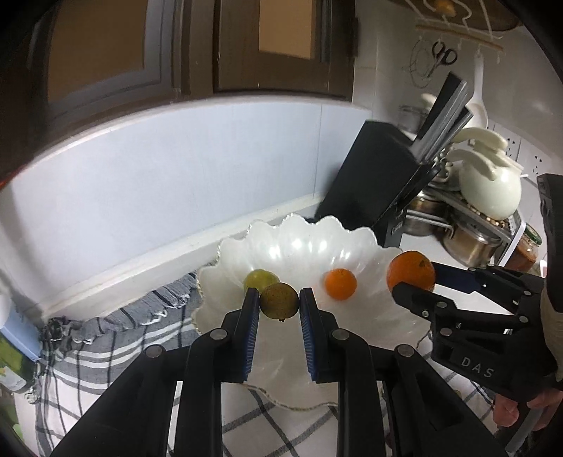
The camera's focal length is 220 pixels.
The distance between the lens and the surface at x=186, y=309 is 27.5 cm.
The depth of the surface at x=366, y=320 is 26.1 cm.
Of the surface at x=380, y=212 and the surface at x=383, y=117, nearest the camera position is the surface at x=380, y=212.
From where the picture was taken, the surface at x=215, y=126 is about 25.1 cm away.
